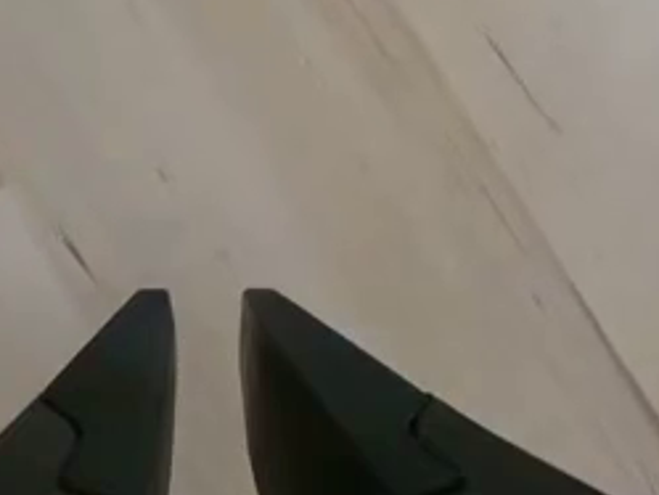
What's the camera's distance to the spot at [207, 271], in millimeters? 178 millimeters
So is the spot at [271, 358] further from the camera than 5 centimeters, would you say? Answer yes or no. Yes
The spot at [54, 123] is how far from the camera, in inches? 6.8 inches
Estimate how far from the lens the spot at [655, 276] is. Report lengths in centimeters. 19.9 centimeters
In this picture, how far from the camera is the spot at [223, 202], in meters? 0.180 meters
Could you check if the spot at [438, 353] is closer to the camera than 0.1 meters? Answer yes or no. No
